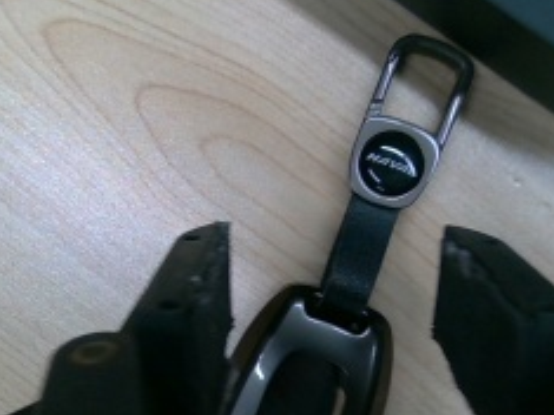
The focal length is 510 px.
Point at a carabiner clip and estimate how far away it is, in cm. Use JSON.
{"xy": [397, 149], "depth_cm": 12.4}
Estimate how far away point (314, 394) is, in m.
0.123
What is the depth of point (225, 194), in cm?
13.6
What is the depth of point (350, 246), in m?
0.124
